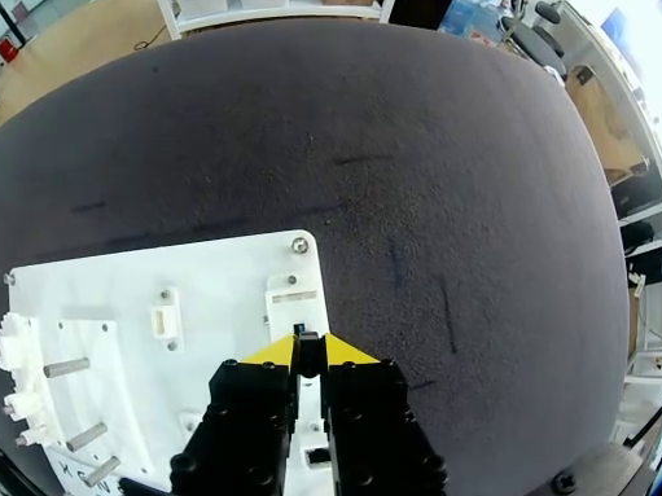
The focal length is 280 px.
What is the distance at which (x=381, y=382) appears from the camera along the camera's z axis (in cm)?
7.8

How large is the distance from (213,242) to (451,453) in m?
0.233

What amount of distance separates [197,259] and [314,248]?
0.231 ft

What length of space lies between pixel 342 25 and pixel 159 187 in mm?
236

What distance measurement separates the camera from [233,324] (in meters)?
0.146

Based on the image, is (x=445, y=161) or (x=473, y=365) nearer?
(x=473, y=365)

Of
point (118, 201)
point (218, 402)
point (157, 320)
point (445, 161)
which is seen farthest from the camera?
point (445, 161)

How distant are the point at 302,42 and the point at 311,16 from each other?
1.279 meters

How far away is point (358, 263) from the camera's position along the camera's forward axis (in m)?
0.170

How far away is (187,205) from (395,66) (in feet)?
0.703

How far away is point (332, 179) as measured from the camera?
178mm

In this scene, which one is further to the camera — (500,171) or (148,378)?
(500,171)

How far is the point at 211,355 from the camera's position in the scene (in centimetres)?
14.1

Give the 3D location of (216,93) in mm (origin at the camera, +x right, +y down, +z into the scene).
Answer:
(-90, -123, 180)

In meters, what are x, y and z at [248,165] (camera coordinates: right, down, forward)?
(-0.055, -0.055, 0.172)

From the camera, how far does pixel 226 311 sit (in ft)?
0.481

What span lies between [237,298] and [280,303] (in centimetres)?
3.3

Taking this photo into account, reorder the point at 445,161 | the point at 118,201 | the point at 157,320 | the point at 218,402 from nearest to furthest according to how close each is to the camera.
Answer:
the point at 218,402 < the point at 157,320 < the point at 118,201 < the point at 445,161

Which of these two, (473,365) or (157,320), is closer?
(157,320)

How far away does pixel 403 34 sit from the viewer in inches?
8.77

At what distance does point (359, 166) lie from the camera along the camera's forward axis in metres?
0.183

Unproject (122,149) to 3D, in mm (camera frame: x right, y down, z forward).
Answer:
(-166, -78, 161)

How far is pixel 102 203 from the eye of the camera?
15.2 centimetres
